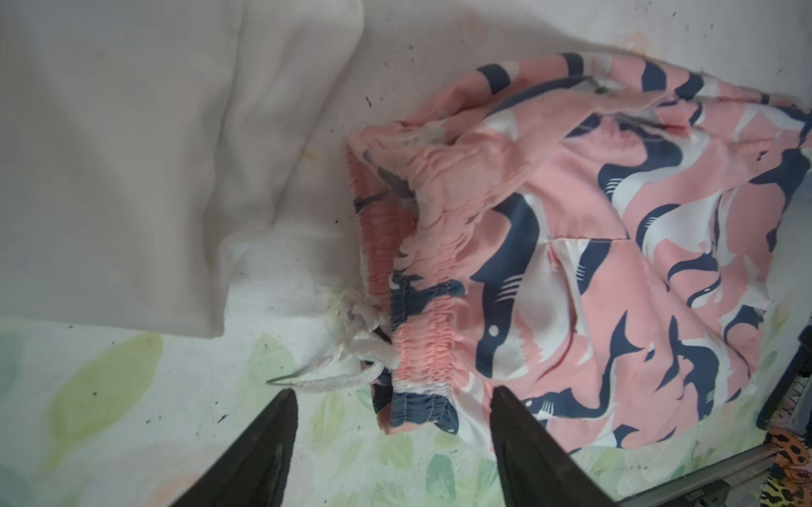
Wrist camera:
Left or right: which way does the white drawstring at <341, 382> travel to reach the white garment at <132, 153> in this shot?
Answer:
left
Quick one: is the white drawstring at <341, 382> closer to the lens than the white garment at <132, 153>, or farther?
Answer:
farther
